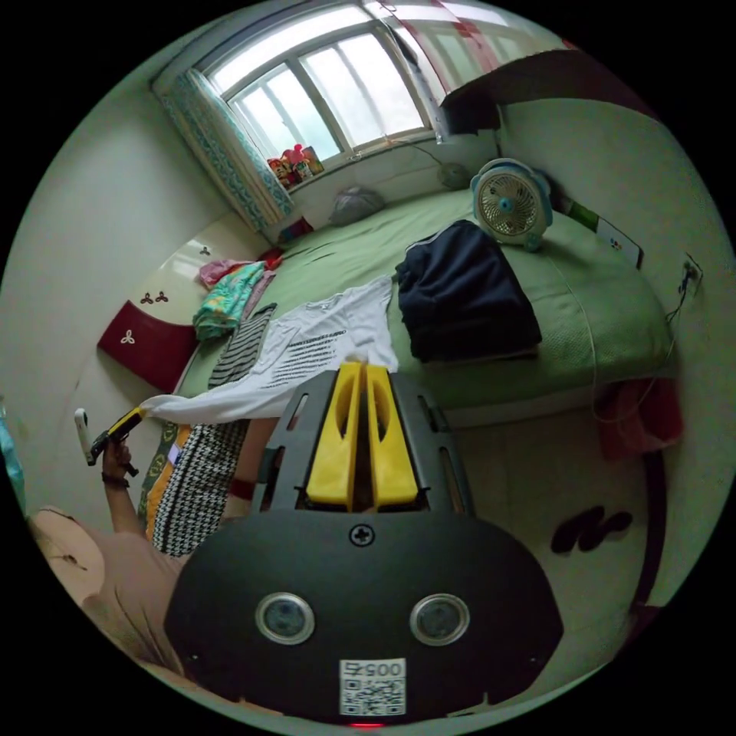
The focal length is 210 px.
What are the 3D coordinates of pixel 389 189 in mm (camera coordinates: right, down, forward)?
(145, -1367, 1249)

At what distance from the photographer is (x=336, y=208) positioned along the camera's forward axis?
1321 mm

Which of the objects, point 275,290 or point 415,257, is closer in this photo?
point 415,257

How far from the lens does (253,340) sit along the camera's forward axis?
0.809 m

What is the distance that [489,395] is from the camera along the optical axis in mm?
419

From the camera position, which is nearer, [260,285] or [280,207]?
[260,285]

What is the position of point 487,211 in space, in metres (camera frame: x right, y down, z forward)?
(0.397, -0.544, 0.536)

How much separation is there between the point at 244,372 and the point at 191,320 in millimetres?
760

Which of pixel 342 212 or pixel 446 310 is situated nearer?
pixel 446 310

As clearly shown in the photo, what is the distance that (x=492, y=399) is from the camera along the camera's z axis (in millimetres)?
421

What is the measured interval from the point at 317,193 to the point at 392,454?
1.964m

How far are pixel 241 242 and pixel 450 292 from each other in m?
1.888

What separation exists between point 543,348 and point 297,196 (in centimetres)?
196.2

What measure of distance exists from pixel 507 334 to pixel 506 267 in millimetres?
164

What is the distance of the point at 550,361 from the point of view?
1.162ft

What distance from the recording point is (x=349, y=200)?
1.253 metres

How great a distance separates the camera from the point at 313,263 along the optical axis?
109.7 centimetres

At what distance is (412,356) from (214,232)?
1.847 meters

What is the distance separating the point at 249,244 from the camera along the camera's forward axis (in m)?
1.494

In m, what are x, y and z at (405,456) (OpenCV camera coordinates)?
(0.012, 0.029, 0.071)

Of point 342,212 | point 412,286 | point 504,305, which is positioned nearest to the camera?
point 504,305

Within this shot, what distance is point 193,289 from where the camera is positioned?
1053 mm

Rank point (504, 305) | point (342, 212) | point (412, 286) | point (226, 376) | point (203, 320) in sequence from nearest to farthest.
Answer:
1. point (504, 305)
2. point (412, 286)
3. point (226, 376)
4. point (203, 320)
5. point (342, 212)
